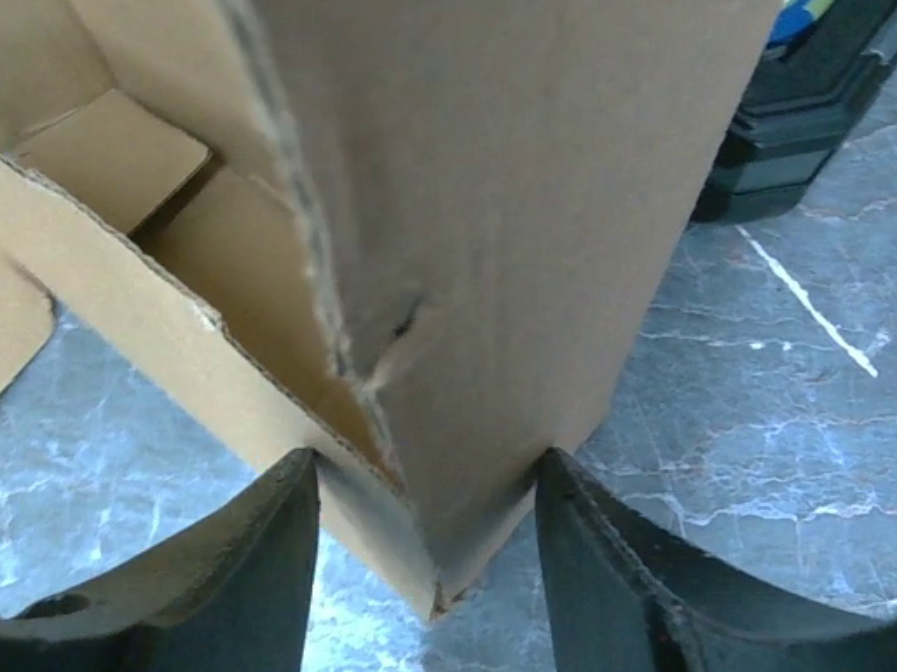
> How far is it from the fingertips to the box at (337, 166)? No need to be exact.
The fingertips are 10 cm from the box at (337, 166).
